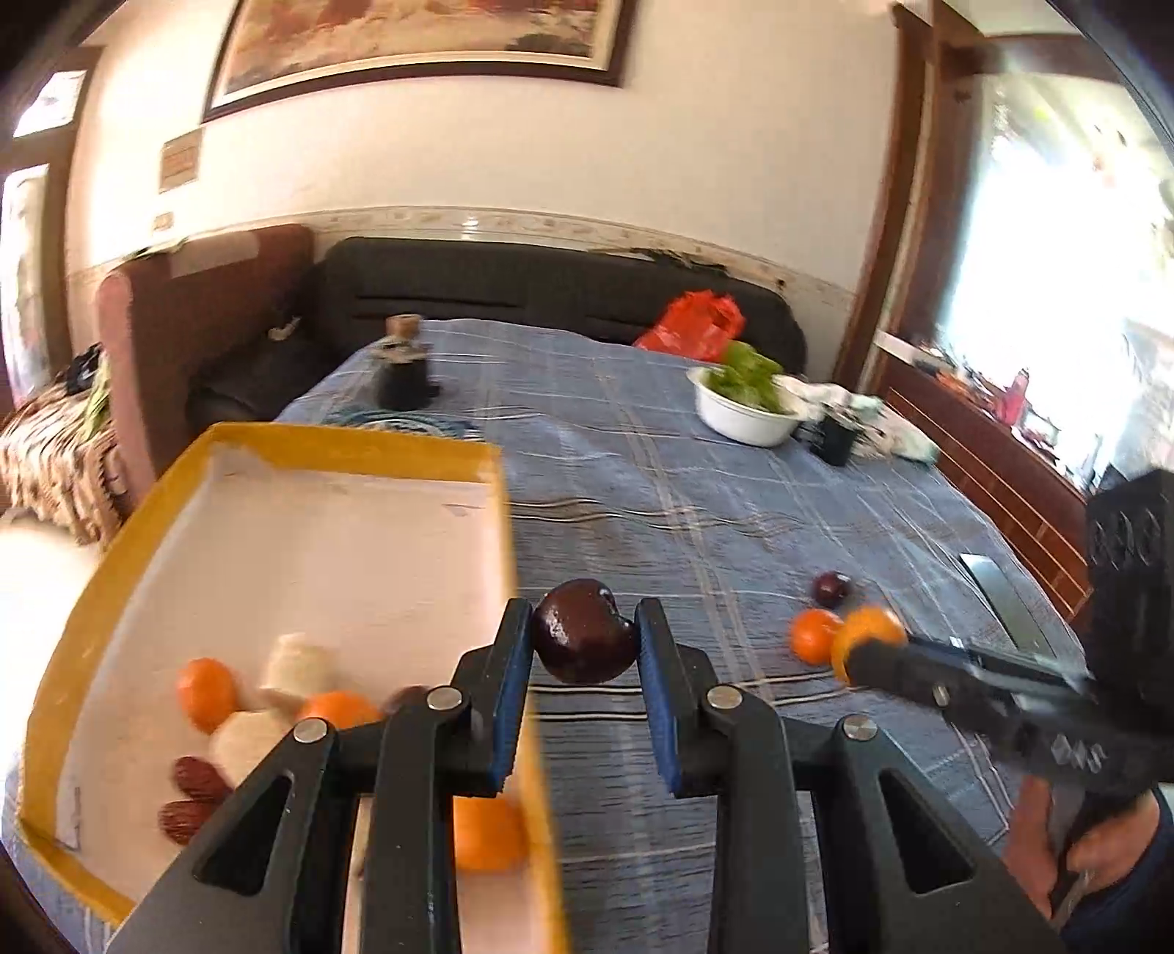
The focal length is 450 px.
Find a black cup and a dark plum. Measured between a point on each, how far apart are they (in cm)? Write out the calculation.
Black cup: pixel (836, 439), depth ≈ 50.2 cm
Dark plum: pixel (581, 641), depth ≈ 10.9 cm
Gap in the image plane ≈ 33.5 cm
Depth gap = 50.2 - 10.9 = 39.3 cm
Distance = √(gap in the image plane² + depth gap²) = √(33.5² + 39.3²) = 51.6 cm
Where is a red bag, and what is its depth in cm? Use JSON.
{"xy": [693, 323], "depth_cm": 115.4}
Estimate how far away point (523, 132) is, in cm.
131.0
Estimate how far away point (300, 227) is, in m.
1.317
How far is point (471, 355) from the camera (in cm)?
57.9
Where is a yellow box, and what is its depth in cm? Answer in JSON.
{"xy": [498, 507], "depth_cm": 26.7}
